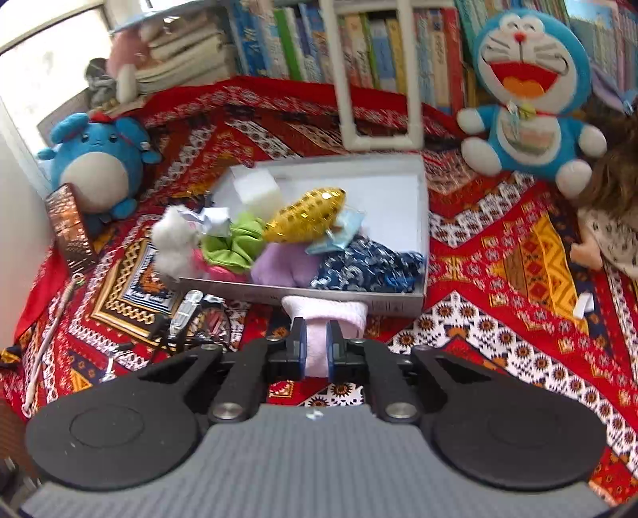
How far off is the white fluffy toy located at (x=176, y=243) from whoever took this picture (centimeters)? 31.4
What's the camera's distance to the dark blue patterned cloth located at (x=367, y=263) (centimeters)? 25.3
Depth ordering question: pixel (x=495, y=288) in front of the lime green cloth located at (x=235, y=243) relative to the camera? Answer yes or no. Yes
Tell me the distance between the camera and the white foam block located at (x=259, y=191). Give it in centimeters. 34.6
Estimate the camera's range to the shallow grey box located at (x=399, y=305). Give it in centimeters. 24.1
Can you see whether pixel (x=195, y=257) or pixel (x=160, y=63) is farther from the camera? pixel (x=160, y=63)
The lime green cloth located at (x=235, y=243) and the white foam block located at (x=259, y=191): distance (centimeters)? 7.7
